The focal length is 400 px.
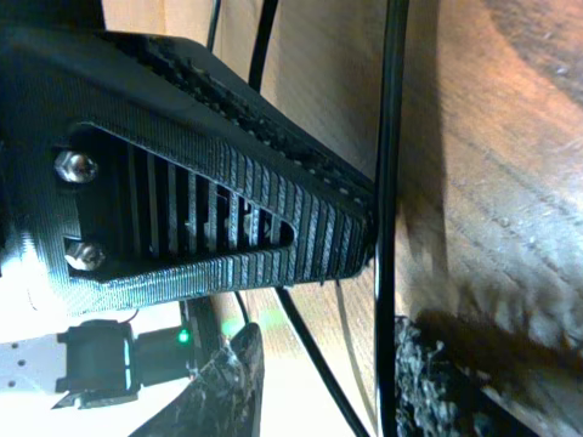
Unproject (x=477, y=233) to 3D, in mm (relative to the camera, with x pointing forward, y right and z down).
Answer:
(67, 33, 3)

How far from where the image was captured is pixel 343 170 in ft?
0.302

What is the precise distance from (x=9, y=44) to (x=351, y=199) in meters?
0.071

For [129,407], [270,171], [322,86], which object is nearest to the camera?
[270,171]

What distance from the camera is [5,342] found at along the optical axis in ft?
1.301

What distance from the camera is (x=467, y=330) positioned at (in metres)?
0.072

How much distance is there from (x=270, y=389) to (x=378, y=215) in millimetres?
184

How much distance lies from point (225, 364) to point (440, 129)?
60 millimetres

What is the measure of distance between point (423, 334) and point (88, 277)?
0.076 metres

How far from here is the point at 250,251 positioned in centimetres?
8.6

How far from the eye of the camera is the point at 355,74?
10.2 cm

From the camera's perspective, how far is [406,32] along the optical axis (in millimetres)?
77

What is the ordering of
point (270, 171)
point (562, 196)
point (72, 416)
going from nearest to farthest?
point (562, 196)
point (270, 171)
point (72, 416)

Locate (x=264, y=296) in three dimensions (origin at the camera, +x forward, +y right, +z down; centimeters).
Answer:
(22.8, -1.5, 4.5)

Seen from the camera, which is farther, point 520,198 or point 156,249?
point 156,249

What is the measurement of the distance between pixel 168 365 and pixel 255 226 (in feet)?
1.410

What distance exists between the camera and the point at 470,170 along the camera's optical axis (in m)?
0.067

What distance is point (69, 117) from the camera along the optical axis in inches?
3.08

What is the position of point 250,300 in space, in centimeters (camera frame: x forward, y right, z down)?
(26.3, -2.6, 5.4)

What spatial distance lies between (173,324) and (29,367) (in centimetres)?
14.5

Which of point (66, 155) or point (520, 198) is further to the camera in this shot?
point (66, 155)

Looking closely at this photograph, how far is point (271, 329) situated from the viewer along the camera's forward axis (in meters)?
0.221

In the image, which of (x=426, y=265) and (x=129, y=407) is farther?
(x=129, y=407)
